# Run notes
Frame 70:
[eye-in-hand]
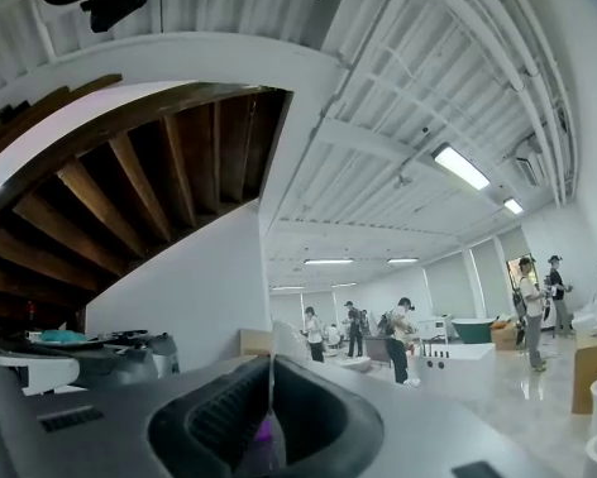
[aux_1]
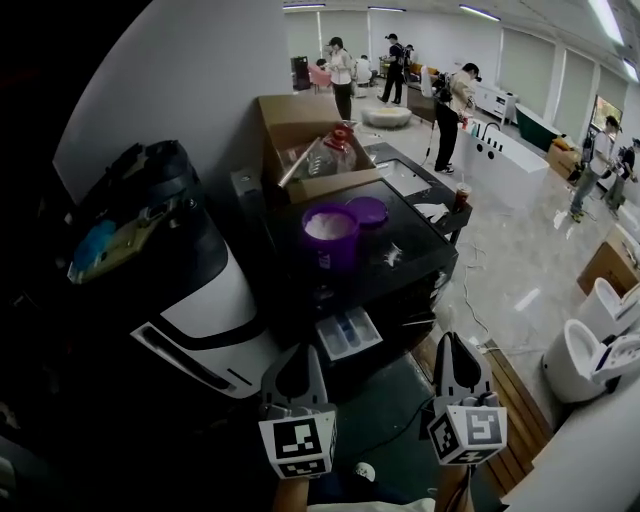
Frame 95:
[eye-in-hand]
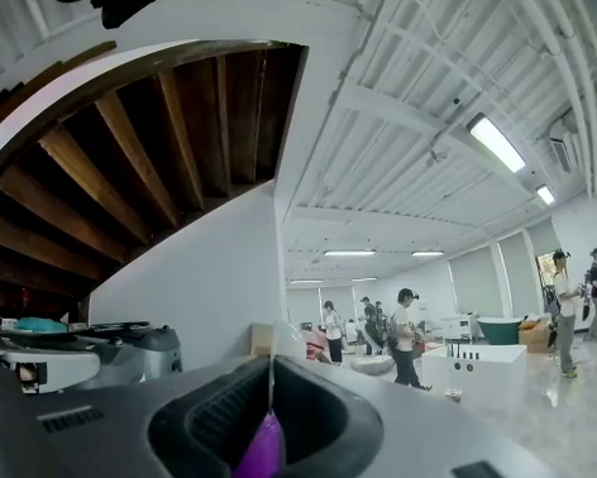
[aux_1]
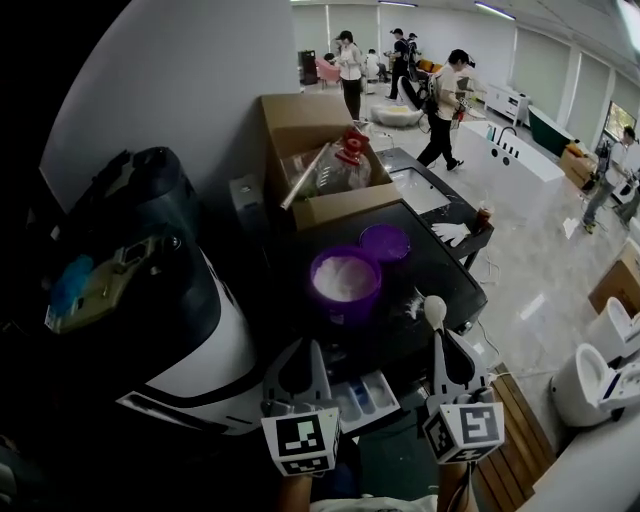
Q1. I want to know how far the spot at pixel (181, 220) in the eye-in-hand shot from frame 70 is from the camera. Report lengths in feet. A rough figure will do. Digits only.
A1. 5

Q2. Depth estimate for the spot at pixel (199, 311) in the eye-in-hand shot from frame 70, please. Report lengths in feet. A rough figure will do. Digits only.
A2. 5

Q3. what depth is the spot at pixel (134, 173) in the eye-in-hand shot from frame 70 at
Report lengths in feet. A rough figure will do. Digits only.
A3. 3

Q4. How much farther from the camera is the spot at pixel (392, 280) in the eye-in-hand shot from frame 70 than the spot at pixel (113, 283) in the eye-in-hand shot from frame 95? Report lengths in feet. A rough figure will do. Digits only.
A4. 14

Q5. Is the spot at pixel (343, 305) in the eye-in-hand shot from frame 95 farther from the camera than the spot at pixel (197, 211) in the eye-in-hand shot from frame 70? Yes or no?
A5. Yes

